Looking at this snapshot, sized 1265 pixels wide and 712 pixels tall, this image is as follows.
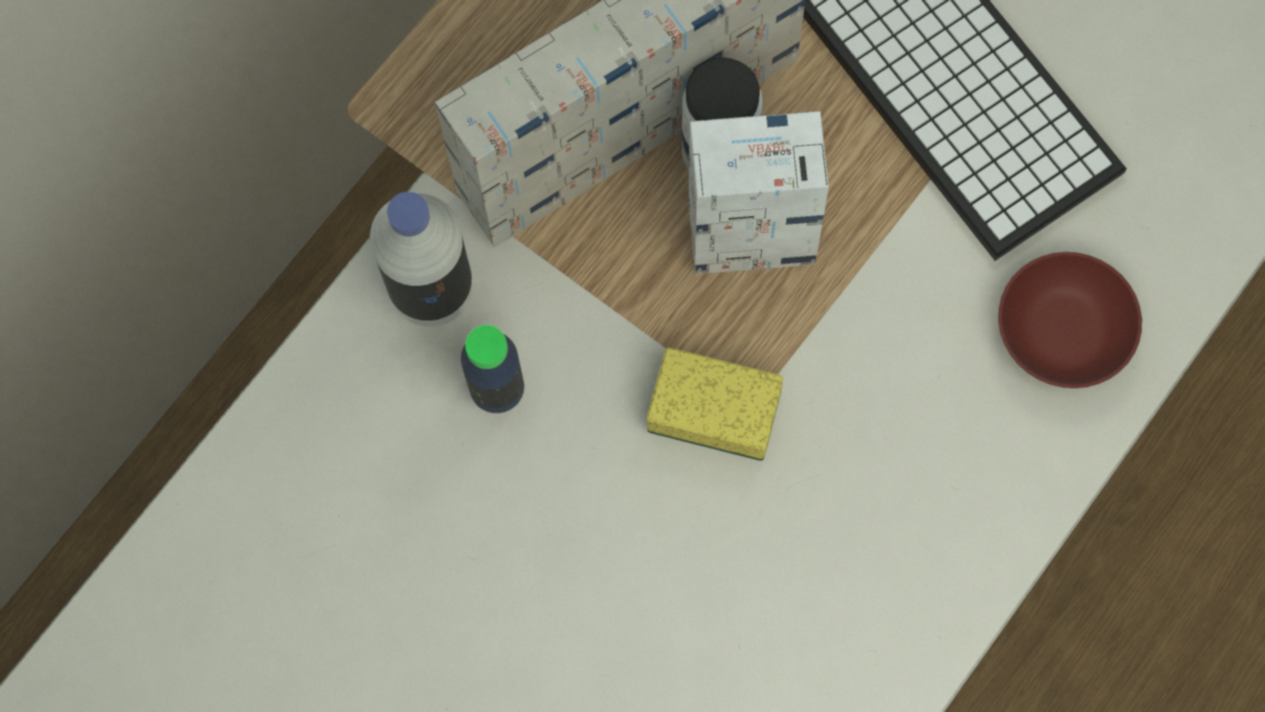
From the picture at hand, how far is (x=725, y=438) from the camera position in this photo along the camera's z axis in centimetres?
176.7

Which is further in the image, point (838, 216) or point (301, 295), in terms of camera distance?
point (301, 295)

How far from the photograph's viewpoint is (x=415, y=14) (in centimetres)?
265.1

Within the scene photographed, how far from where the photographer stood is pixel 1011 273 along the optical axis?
6.038 ft

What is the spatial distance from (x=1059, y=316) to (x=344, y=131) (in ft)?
3.648

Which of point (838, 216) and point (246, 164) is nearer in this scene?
point (838, 216)

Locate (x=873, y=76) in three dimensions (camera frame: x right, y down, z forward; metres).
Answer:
(0.194, -0.225, 1.876)

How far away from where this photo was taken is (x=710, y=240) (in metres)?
1.772

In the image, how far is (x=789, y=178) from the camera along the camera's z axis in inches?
66.29

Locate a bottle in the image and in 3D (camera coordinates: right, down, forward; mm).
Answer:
[492,370], at (-103, 10, 1726)

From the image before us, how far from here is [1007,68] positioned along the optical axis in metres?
1.876

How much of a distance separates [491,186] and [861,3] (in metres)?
0.368

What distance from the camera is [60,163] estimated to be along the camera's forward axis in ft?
6.988

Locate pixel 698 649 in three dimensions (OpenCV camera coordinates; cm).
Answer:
(4.9, 22.1, 175.7)

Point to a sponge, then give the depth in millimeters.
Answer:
(714, 404), 1774 millimeters

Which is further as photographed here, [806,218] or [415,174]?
[415,174]

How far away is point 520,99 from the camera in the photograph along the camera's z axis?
169.0cm

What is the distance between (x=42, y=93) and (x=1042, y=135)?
85.6 centimetres

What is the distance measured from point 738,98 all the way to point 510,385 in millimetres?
276
